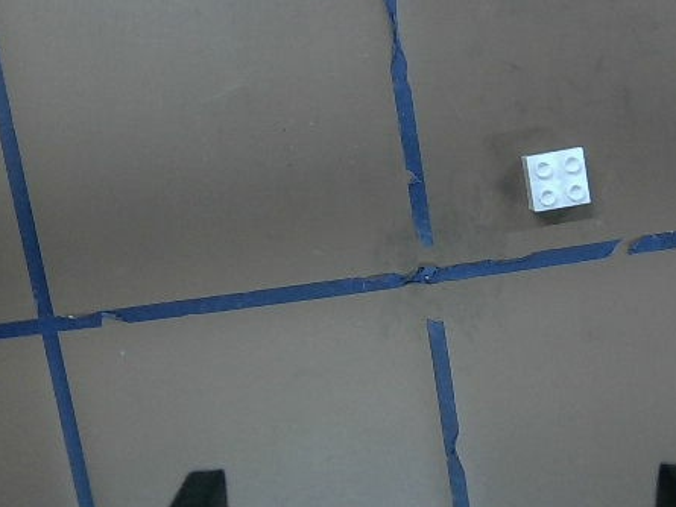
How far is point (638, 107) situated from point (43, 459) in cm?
42.8

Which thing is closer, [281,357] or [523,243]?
[523,243]

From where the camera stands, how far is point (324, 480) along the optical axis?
451mm

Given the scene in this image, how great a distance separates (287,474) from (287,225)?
0.16 metres

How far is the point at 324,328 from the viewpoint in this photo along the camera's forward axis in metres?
0.43

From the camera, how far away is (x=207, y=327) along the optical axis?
444 mm

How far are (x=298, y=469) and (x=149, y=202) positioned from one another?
0.623ft

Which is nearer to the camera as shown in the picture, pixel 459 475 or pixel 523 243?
pixel 523 243

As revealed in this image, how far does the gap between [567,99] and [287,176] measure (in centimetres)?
16.9

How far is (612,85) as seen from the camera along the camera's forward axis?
1.288ft

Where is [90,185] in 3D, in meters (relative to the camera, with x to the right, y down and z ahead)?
(-0.150, -0.041, 0.438)

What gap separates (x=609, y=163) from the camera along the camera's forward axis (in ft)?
1.31

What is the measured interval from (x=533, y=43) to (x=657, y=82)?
7.4cm

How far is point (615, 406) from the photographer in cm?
42.2

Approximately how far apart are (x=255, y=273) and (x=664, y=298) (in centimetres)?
24.5

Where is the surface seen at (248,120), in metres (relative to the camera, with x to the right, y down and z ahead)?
(-0.053, -0.079, 0.421)

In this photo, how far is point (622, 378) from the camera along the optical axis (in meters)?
0.42

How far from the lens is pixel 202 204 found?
43.2 centimetres

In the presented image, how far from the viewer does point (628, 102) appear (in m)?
0.39

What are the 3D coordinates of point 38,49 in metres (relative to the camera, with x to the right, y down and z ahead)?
(-0.178, -0.122, 0.429)
